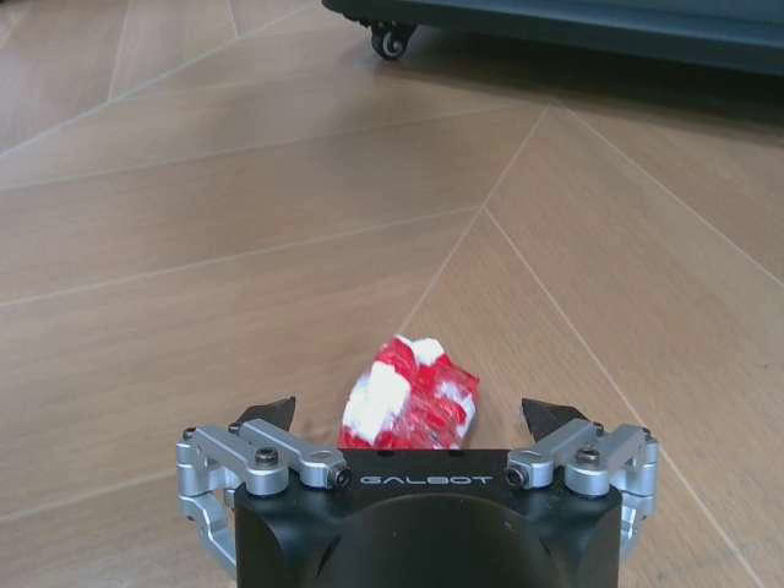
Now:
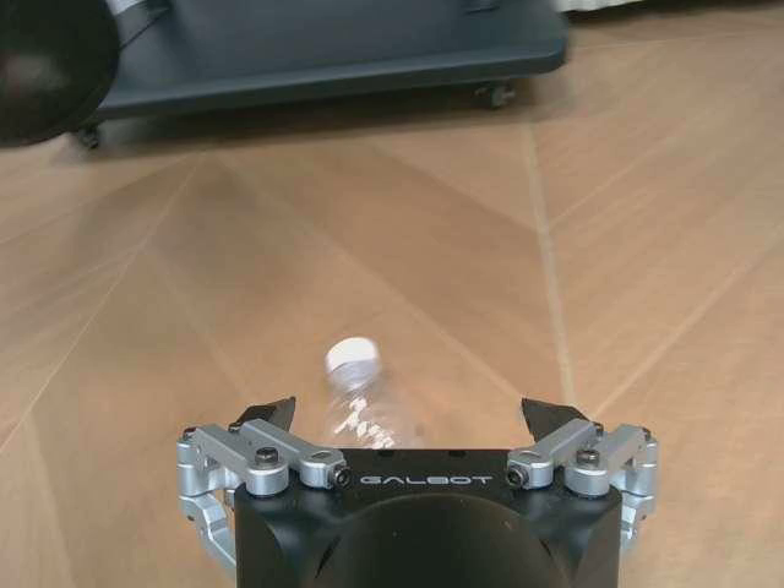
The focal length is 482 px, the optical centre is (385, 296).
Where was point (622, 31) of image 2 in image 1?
out of view
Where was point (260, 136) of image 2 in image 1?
[628, 106]
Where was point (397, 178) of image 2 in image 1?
out of view
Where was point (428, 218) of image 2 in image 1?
out of view
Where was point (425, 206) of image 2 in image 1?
out of view
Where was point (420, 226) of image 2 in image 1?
out of view
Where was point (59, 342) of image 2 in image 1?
[378, 321]
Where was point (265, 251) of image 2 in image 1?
[697, 288]
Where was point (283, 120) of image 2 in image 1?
[659, 94]
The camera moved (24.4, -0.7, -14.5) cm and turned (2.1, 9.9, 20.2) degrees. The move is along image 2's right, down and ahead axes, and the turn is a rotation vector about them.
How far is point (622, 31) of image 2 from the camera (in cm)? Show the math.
In image 1: out of view, so can't triangulate
Estimated depth ≈ 69.6 cm
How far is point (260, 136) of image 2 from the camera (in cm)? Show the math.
In image 1: (628, 106)
Lens distortion: small
Without the rotation = (628, 106) rotated by (-2.1, -9.9, -20.2) degrees = (460, 83)
Shift in x = 460 − 260 = 200 px
Pixels from centre = 460 − 385 = 75 px
Depth = (focal length × move right − pixels from centre × move ahead) ÷ shift = (482 × 24.4 − 75 × (-14.5)) ÷ 200 = (11760.8 − (-1087.5)) ÷ 200 = 12848.3 ÷ 200 = 64.2 cm
